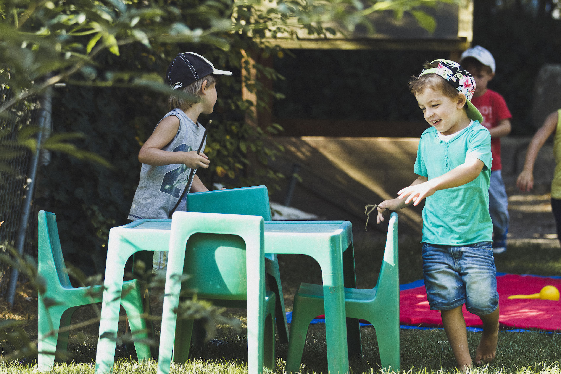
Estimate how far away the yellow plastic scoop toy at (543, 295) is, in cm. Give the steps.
Endpoints: (507, 297), (559, 298)
True span ~ 32.9 cm
Span in the image = sqrt((559 - 507)**2 + (298 - 297)**2) = 52 px
Focal length ~ 1090 px
Depth = focal length * true span / span in the image = 1090 * 32.9 / 52 = 689.6 cm
